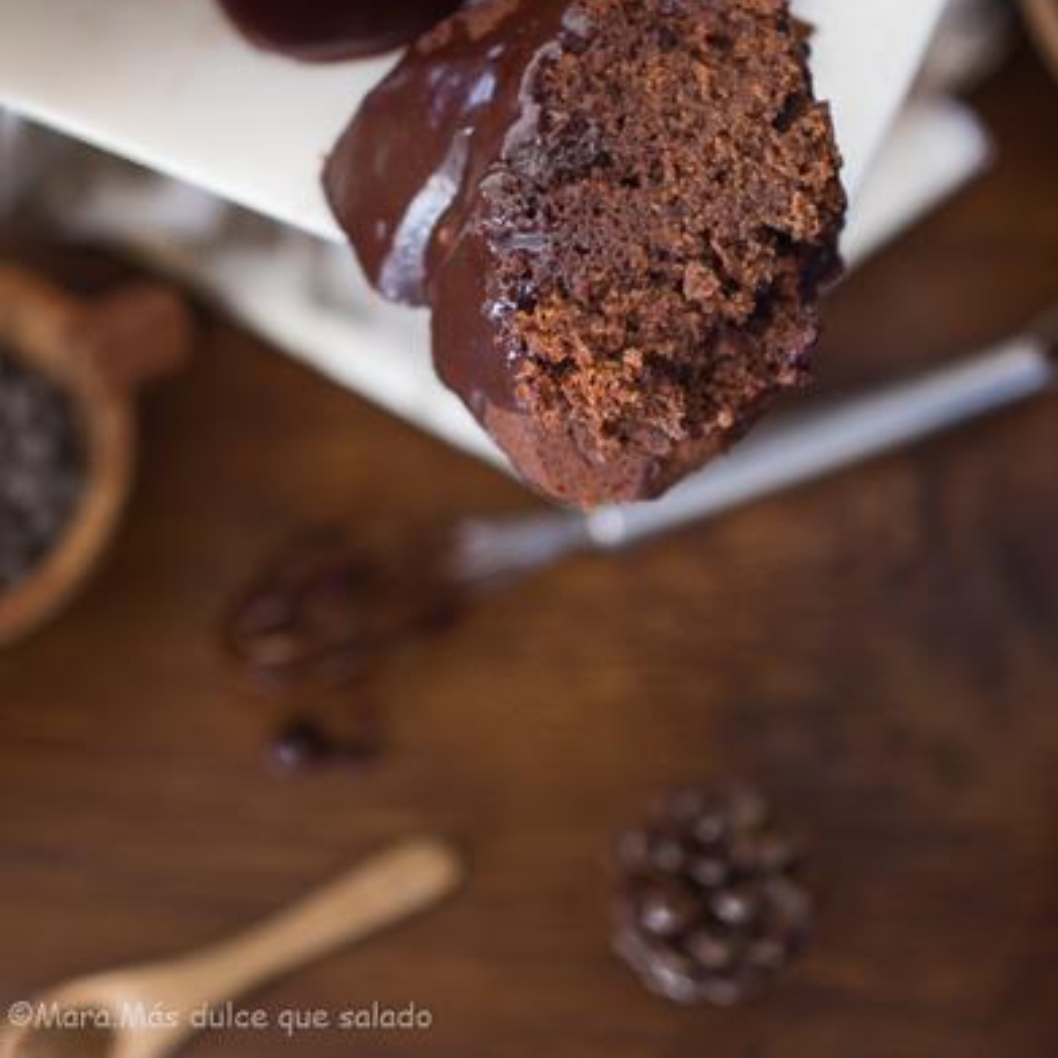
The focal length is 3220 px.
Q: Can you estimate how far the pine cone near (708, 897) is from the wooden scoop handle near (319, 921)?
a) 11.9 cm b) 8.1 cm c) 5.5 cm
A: b) 8.1 cm
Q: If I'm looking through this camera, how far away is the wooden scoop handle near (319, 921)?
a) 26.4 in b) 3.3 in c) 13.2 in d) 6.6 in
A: a) 26.4 in
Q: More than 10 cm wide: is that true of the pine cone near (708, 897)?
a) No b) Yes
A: a) No
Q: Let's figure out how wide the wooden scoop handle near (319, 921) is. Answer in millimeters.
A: 12 mm
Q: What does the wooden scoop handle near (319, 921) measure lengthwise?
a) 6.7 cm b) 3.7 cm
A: a) 6.7 cm
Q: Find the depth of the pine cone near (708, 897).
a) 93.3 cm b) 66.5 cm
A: b) 66.5 cm
